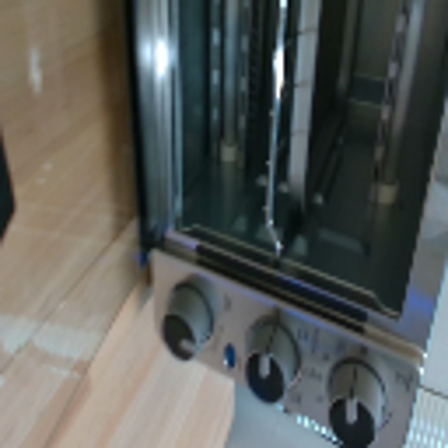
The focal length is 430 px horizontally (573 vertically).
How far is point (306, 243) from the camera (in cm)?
31.8
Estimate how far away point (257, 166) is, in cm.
36.7
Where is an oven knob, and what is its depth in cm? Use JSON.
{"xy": [274, 362], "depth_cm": 29.0}
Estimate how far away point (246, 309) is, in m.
0.31
